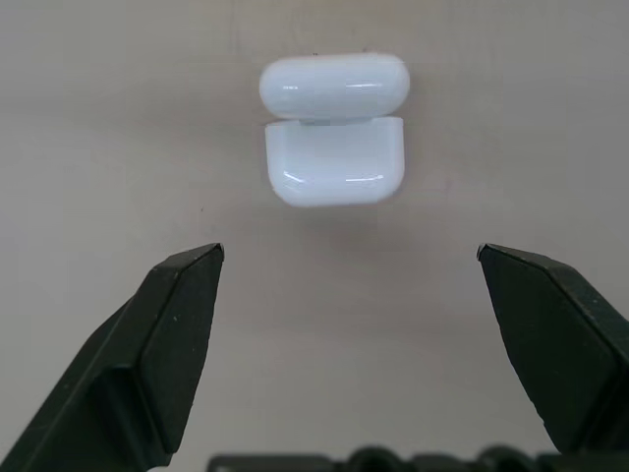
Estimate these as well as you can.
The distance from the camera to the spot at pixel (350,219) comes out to 14.7 cm.
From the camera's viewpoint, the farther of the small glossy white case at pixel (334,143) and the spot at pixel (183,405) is the small glossy white case at pixel (334,143).
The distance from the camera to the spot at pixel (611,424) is 6.2 cm.
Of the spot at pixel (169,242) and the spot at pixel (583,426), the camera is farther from the spot at pixel (169,242).
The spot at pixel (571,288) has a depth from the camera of 7.2 cm.
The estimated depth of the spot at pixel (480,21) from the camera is 14.4 cm.
